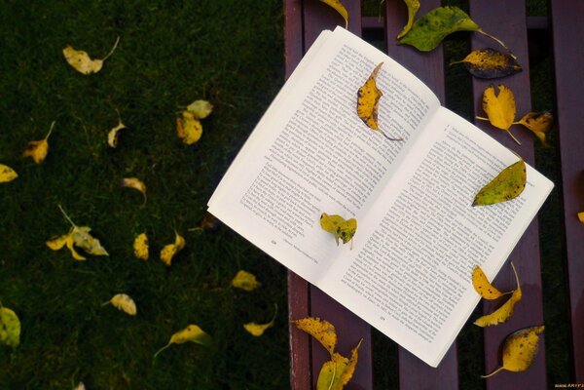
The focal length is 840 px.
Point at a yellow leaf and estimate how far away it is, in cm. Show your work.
Pixel: (520, 350)
Edges: (487, 377), (542, 325)
Apparent span = sqrt((542 - 487)^2 + (377 - 325)^2) = 76 px
Actual span: about 6.4 cm
Depth = focal length * actual span / apparent span = 840 * 6.4 / 76 = 70.7 cm
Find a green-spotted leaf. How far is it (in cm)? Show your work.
Pixel: (503, 185)
Edges: (472, 205), (525, 170)
Apparent span = sqrt((525 - 472)^2 + (205 - 170)^2) = 64 px
Actual span: about 5.3 cm
Depth = focal length * actual span / apparent span = 840 * 5.3 / 64 = 69.6 cm
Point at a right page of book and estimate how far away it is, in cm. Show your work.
Pixel: (434, 237)
Edges: (382, 331), (491, 137)
Apparent span = sqrt((491 - 382)^2 + (331 - 137)^2) = 223 px
Actual span: about 18.9 cm
Depth = focal length * actual span / apparent span = 840 * 18.9 / 223 = 71.2 cm
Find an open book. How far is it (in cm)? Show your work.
Pixel: (378, 194)
Edges: (275, 100), (477, 296)
Apparent span = sqrt((477 - 275)^2 + (296 - 100)^2) = 281 px
Actual span: about 24.1 cm
Depth = focal length * actual span / apparent span = 840 * 24.1 / 281 = 72.0 cm
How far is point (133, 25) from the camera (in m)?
0.964
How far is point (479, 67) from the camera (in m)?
0.730
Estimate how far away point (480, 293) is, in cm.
71.2
